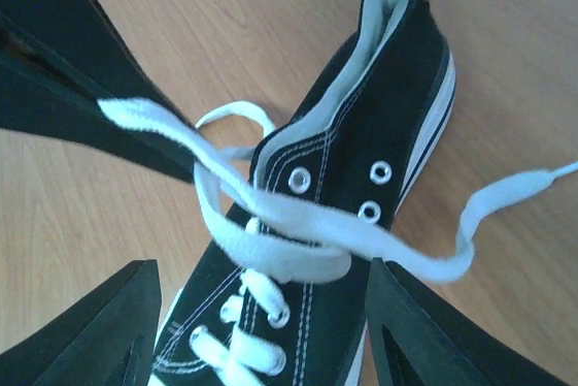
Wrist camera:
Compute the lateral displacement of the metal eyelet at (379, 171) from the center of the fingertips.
Right: 49 millimeters.
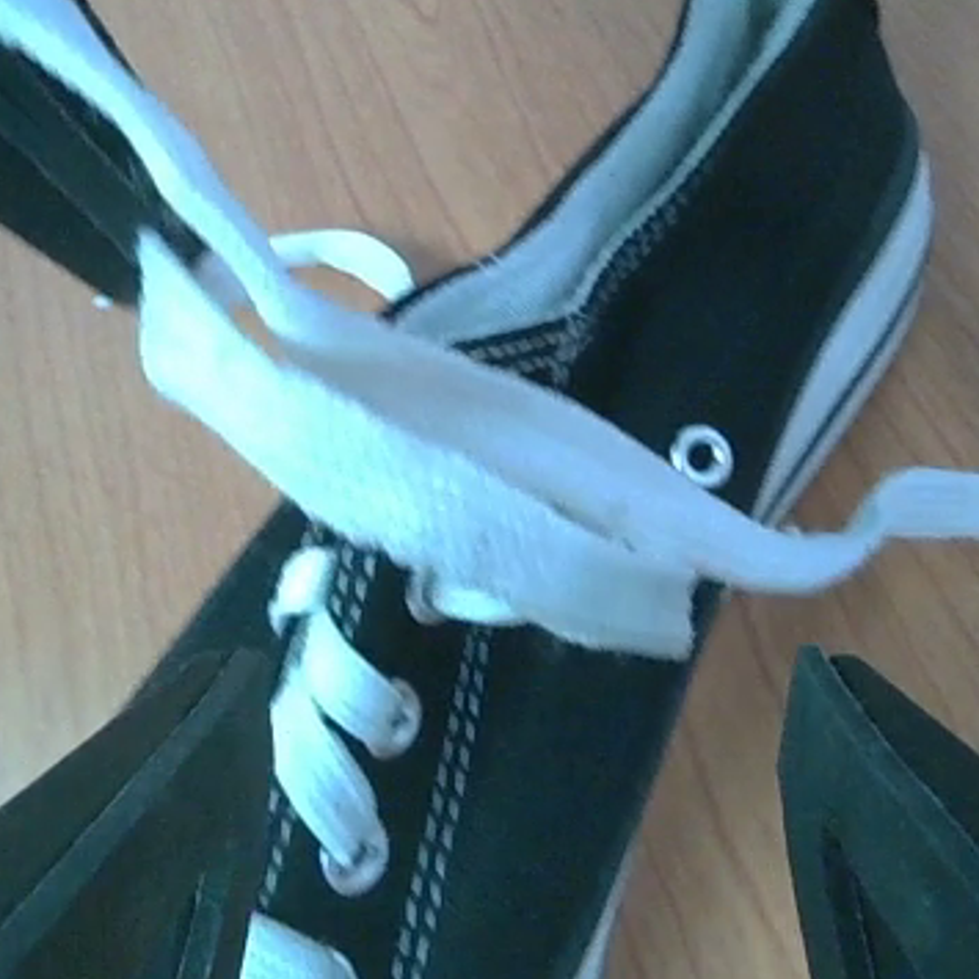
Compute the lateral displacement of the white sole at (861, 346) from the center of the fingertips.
Right: 56 millimeters.
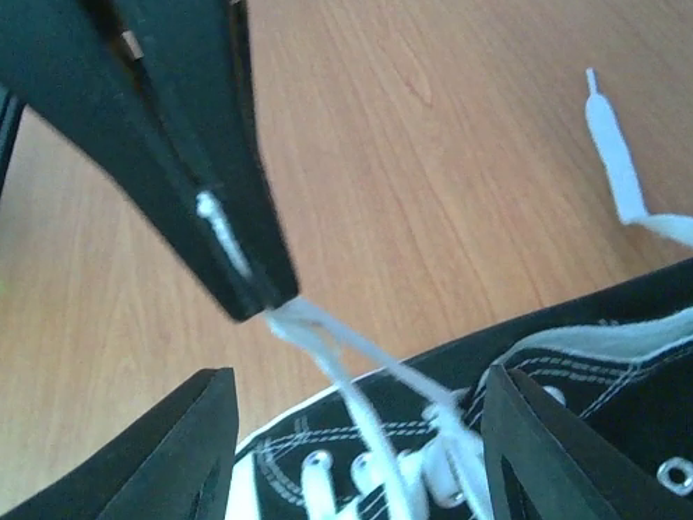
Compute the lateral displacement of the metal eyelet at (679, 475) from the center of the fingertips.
Right: 80 millimeters.
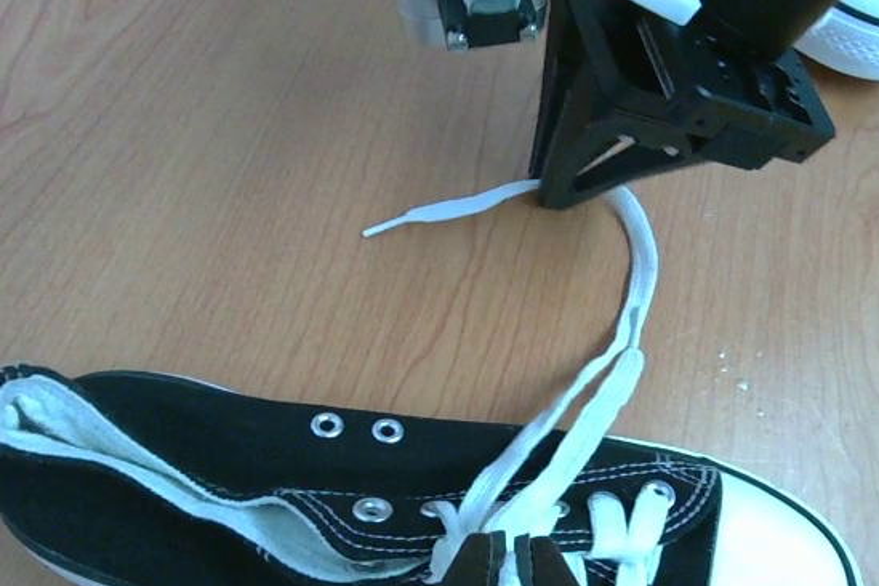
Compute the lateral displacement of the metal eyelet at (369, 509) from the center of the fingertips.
Left: 35 millimeters.
